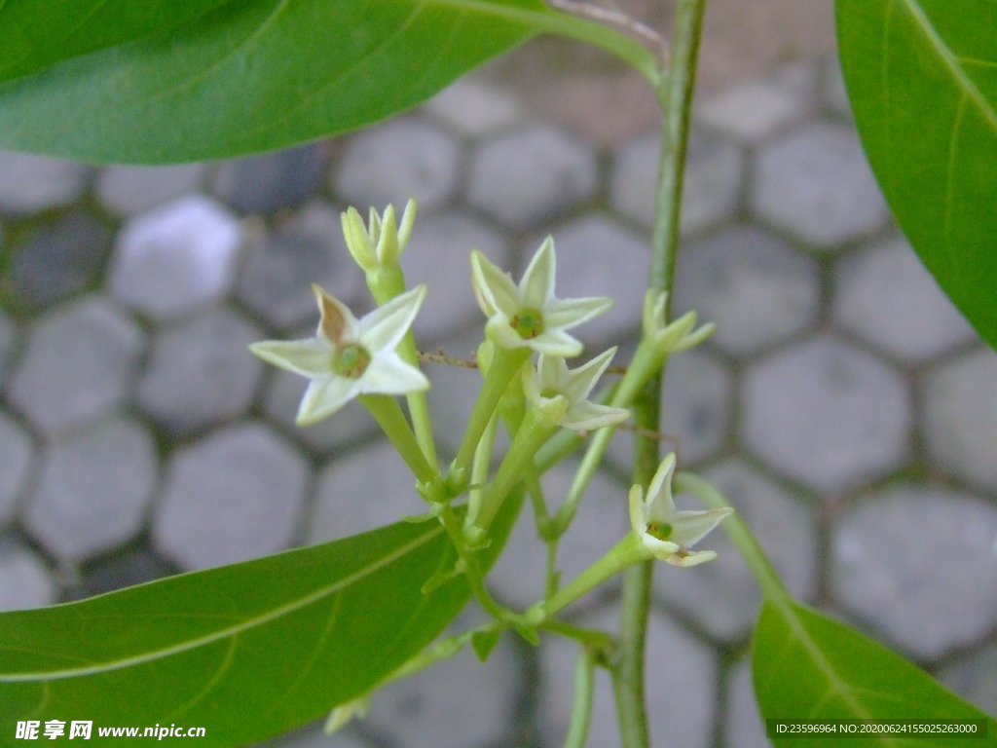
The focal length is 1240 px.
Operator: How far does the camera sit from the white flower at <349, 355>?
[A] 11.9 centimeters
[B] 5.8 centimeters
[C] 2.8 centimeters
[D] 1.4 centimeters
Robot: A
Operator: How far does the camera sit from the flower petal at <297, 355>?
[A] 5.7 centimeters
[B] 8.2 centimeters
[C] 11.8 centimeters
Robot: C
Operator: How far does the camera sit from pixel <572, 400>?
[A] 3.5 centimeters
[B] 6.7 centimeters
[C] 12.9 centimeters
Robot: C
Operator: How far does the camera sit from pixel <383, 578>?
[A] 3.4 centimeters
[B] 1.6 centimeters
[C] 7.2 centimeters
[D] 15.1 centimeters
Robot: D
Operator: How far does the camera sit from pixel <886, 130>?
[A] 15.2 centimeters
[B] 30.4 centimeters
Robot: A
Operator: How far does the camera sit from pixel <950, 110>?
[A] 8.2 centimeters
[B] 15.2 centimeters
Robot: B
